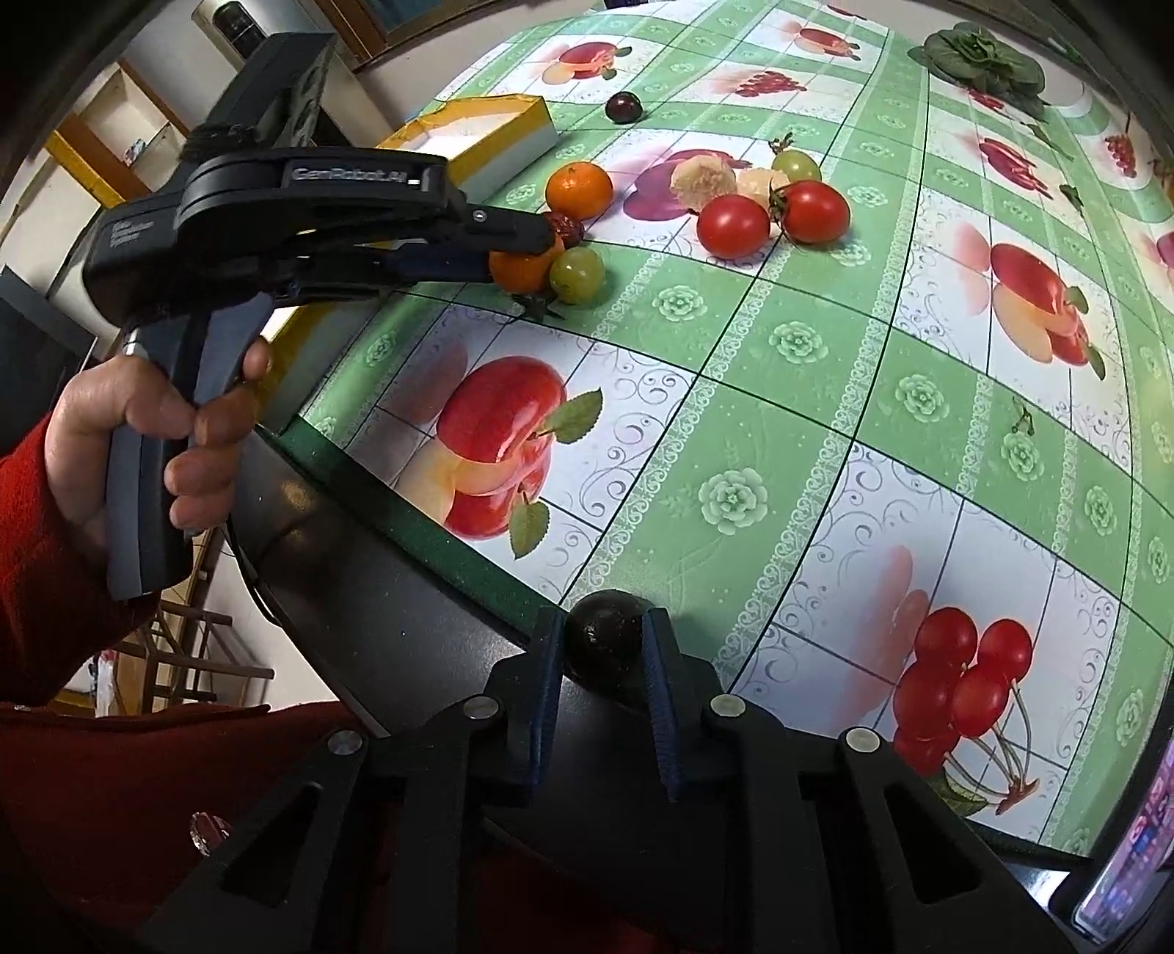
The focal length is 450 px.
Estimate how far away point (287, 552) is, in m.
0.186
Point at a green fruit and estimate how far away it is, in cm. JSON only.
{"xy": [577, 273], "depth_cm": 17.0}
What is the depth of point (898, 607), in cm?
11.6
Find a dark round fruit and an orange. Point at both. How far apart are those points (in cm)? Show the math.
Dark round fruit: pixel (601, 643), depth ≈ 11.6 cm
Orange: pixel (577, 190), depth ≈ 18.8 cm
Gap in the image plane ≈ 19.6 cm
Depth gap = 18.8 − 11.6 = 7.2 cm
Straight-line distance = √(gap in the image plane² + depth gap²) = √(19.6² + 7.2²) = 20.9 cm
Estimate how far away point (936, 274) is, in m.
0.145
